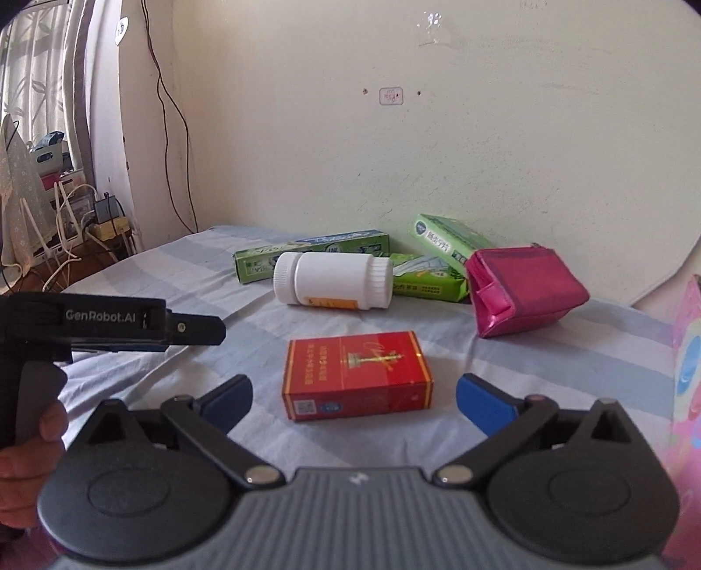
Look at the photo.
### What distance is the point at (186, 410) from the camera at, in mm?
79

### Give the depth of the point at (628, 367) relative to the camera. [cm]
19.9

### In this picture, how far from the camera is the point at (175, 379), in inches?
8.7

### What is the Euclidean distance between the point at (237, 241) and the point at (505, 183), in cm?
42.4

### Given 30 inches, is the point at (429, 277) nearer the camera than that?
Yes

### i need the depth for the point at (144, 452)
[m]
0.054

